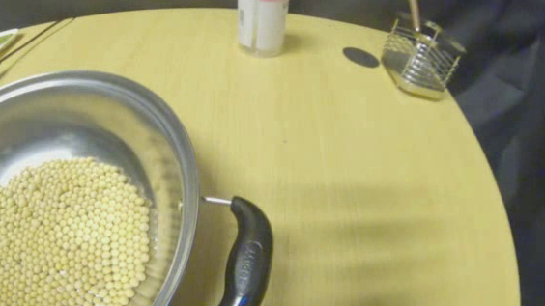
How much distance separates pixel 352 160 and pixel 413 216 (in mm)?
83

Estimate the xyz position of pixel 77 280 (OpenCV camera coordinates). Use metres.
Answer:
(-0.134, 0.098, 0.168)

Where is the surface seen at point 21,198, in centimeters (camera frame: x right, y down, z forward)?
(-20.9, 3.4, 19.6)

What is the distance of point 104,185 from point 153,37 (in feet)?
1.018

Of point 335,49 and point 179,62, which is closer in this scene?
point 179,62

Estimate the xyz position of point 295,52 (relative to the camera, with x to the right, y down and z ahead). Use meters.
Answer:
(0.039, -0.163, 0.425)

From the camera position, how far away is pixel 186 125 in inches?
11.65

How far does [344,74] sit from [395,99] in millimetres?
76

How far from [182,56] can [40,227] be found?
0.296m

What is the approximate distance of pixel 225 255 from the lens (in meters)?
0.208

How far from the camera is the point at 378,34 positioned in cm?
54.2

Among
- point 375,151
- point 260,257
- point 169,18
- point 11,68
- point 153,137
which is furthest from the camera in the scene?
point 169,18

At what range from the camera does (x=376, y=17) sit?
53.3cm

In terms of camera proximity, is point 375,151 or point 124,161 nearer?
point 124,161

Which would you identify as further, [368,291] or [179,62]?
[179,62]

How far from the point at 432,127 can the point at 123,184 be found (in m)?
0.361

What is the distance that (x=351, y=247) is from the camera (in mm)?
231

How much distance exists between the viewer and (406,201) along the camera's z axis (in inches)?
10.79

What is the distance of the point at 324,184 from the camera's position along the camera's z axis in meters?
0.269

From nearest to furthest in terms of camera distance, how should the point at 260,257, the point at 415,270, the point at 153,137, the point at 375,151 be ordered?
1. the point at 260,257
2. the point at 153,137
3. the point at 415,270
4. the point at 375,151

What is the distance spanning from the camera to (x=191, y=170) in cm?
16.3

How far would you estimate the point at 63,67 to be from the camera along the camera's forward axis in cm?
35.5

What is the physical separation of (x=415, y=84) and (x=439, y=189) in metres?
0.173
